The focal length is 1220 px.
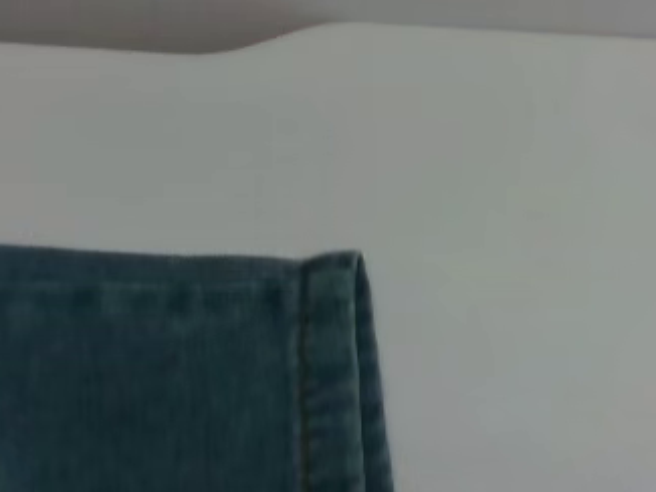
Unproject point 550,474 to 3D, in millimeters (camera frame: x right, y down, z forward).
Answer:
(61, 63, 332)

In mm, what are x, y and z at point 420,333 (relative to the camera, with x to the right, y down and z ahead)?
(28, 26, 365)

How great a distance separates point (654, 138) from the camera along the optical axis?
1.368ft

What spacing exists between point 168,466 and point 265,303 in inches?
2.33

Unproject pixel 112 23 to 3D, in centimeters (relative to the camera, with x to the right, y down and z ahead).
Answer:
(-8.0, -8.3, 46.2)

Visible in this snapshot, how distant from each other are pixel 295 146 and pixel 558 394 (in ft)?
0.42

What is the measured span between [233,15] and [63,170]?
91 millimetres

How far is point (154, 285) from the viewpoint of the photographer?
1.231 feet

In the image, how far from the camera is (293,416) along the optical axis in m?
0.34

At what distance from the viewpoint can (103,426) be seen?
343 millimetres

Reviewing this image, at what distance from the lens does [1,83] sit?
43.6 cm

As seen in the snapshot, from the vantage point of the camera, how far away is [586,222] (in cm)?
39.2

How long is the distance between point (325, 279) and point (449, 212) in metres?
0.05

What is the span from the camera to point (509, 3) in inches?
17.34

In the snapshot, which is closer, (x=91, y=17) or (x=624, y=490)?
(x=624, y=490)

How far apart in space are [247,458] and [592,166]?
158 mm

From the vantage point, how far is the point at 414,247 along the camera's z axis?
0.39 meters

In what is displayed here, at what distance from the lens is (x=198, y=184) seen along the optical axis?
0.41 m

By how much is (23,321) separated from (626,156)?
20.2 cm
